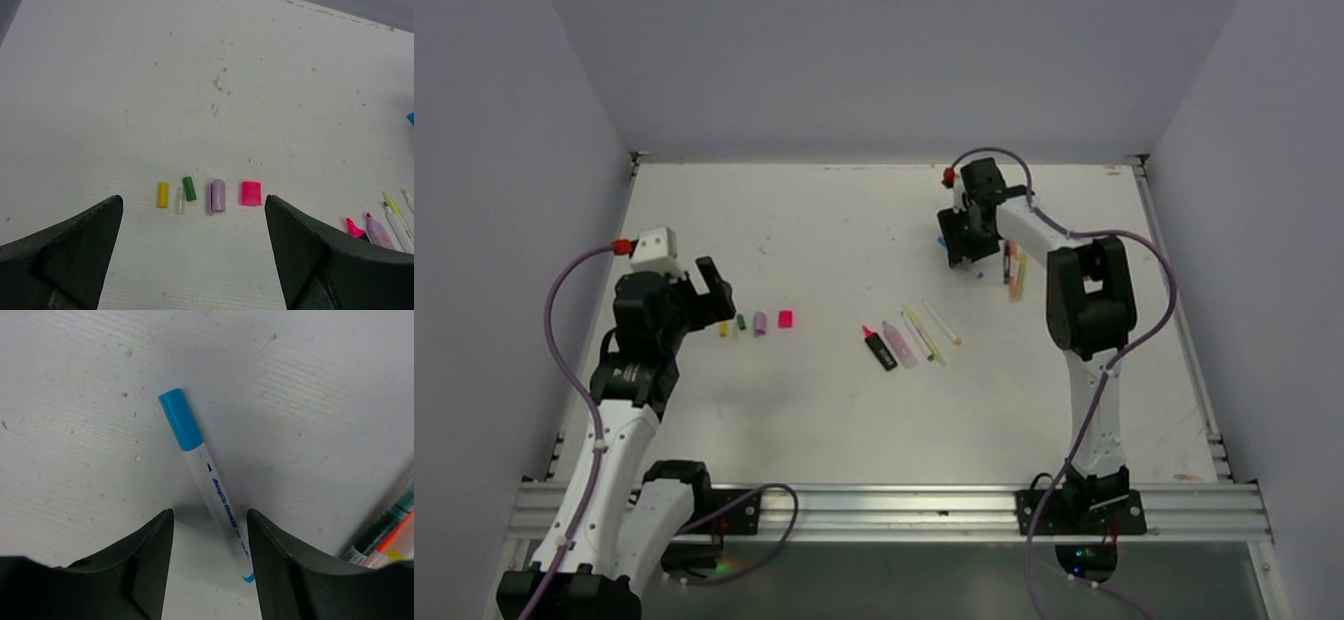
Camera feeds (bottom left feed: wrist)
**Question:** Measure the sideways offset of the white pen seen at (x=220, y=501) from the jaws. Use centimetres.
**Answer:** right 0.6

